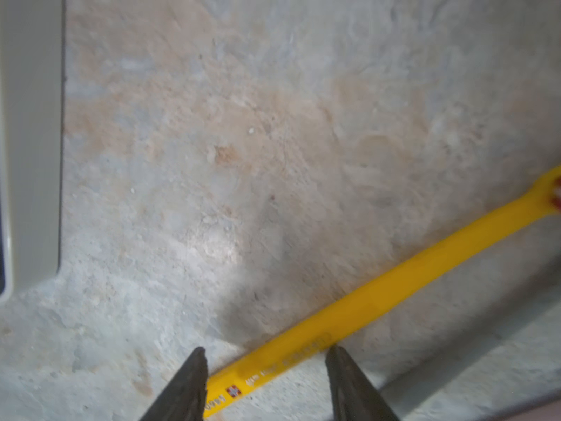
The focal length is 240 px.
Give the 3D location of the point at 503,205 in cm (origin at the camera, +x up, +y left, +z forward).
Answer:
(0.1, -6.9, 7.7)

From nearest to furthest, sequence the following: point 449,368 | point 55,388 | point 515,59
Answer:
point 515,59
point 449,368
point 55,388

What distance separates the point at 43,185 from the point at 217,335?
0.091m

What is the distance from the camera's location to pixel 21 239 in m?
0.086

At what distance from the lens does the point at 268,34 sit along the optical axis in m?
0.075

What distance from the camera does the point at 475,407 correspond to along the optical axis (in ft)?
0.316

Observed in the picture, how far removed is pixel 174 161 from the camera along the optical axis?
0.088 meters

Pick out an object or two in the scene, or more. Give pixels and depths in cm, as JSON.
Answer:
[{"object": "yellow toothbrush", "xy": [397, 277], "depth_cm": 8.4}]

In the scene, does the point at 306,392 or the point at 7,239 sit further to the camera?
the point at 306,392

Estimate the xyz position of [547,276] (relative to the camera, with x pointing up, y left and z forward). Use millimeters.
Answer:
(-20, -87, 81)

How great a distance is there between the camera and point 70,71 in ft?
0.275

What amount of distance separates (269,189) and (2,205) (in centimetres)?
9.5

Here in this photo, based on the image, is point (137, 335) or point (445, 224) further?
point (137, 335)

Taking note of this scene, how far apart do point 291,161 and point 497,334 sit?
0.095m

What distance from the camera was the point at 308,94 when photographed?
0.077 meters

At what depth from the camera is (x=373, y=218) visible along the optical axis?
8.4 cm

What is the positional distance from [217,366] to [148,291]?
0.047m

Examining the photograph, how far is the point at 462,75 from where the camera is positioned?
0.071m
